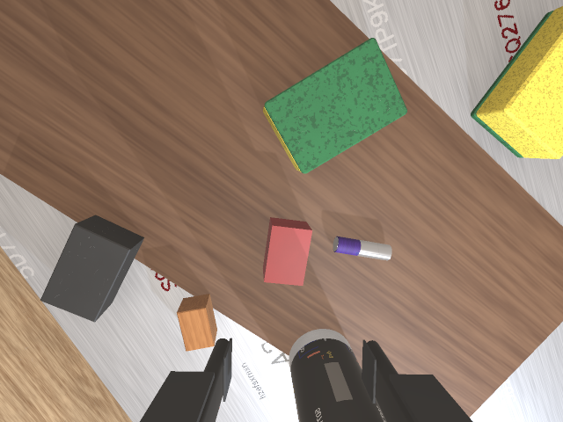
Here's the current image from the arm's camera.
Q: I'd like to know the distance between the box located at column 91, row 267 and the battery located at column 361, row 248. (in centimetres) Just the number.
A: 21.5
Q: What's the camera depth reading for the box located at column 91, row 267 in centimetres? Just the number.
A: 22.5
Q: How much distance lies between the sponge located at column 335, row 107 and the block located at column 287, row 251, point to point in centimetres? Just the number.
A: 11.4
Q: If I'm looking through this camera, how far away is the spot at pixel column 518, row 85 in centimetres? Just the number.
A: 22.5
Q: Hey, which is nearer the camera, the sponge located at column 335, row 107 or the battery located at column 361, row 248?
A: sponge
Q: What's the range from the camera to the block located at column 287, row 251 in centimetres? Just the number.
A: 24.0
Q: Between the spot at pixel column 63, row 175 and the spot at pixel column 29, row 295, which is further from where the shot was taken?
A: spot at pixel column 29, row 295
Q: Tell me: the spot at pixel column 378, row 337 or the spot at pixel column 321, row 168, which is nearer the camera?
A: spot at pixel column 321, row 168
